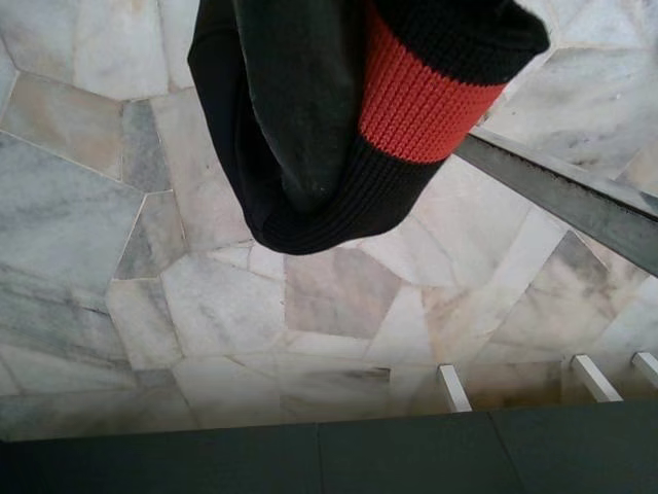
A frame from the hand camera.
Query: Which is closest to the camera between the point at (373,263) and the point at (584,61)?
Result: The point at (584,61) is closer.
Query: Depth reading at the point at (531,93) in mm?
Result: The depth is 731mm.
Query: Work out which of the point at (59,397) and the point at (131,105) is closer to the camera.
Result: The point at (131,105) is the nearer one.
